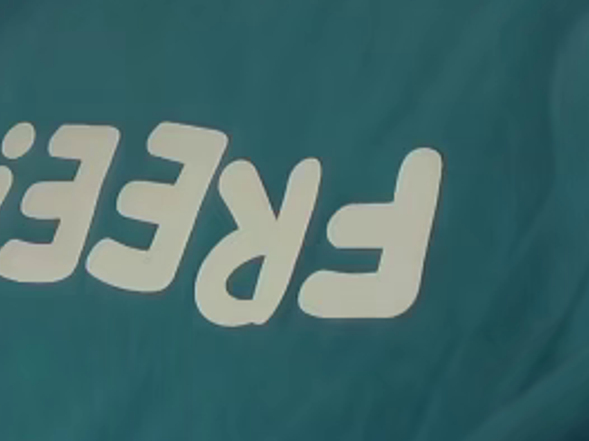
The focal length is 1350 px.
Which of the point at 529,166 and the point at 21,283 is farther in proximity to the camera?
the point at 21,283

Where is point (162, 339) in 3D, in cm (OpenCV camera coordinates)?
(-3.7, 3.3, 38.0)

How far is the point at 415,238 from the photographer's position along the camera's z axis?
13.80 inches

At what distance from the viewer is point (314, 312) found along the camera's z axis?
0.357 meters

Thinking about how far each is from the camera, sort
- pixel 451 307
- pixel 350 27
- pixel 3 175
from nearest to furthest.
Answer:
pixel 451 307
pixel 350 27
pixel 3 175

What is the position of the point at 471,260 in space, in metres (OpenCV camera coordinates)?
(0.044, 0.010, 0.339)

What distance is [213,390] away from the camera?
36.2 cm

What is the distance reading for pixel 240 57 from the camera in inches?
16.29

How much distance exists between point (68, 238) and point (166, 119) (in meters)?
0.048

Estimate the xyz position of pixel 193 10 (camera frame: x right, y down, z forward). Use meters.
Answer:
(-0.032, -0.067, 0.434)

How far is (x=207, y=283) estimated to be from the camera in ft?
1.249

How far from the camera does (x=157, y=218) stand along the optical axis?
0.402 meters

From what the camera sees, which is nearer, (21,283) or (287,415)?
(287,415)

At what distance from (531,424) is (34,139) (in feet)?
0.732

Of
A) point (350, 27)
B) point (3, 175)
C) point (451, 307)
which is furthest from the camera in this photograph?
point (3, 175)

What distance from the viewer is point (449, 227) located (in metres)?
0.347

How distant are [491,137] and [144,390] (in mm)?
117

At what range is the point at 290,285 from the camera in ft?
1.196

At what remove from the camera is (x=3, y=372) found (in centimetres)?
40.6

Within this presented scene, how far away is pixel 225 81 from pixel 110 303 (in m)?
0.076

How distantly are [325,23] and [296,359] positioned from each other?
0.347 ft

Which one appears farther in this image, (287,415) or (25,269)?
(25,269)

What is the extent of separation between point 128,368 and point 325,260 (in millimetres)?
66
